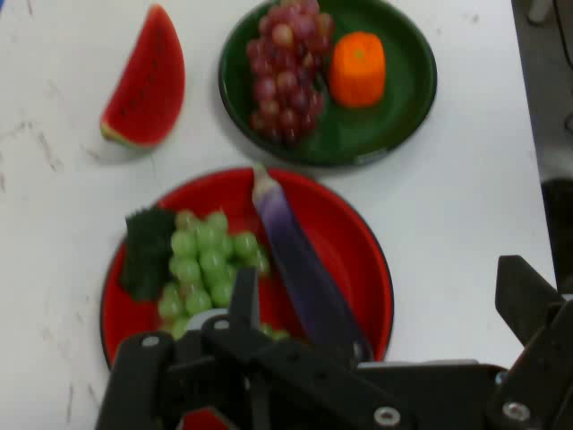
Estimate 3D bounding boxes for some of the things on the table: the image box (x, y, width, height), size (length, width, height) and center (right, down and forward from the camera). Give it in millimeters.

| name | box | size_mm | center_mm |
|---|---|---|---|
| watermelon slice | [100, 4, 85, 145] | [146, 39, 75] | [-128, -119, 529] |

